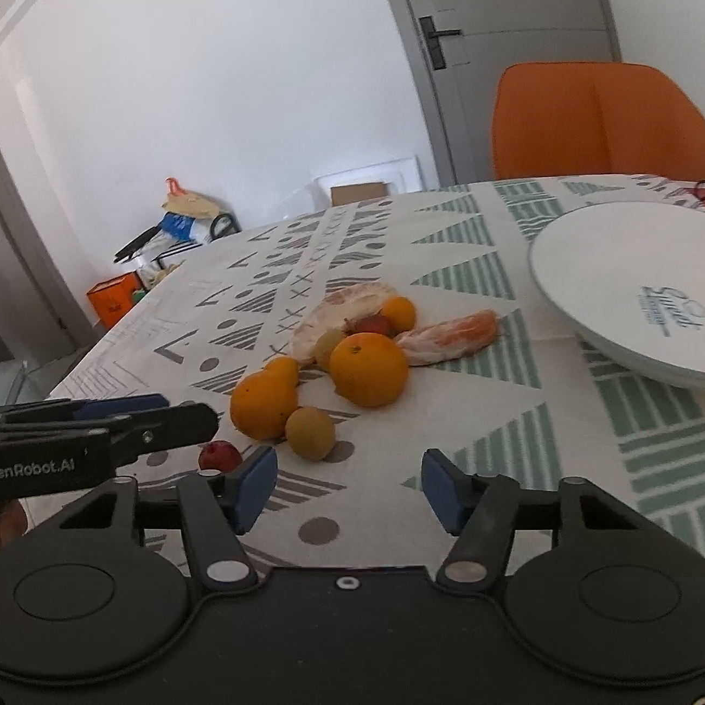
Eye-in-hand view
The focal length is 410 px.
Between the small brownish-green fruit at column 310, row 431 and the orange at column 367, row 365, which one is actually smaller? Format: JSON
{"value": "small brownish-green fruit"}
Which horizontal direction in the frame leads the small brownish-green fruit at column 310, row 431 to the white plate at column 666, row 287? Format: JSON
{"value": "right"}
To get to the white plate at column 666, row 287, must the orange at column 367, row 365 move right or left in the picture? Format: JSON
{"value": "right"}
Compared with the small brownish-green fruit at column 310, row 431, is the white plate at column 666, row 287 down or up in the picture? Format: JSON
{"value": "up"}
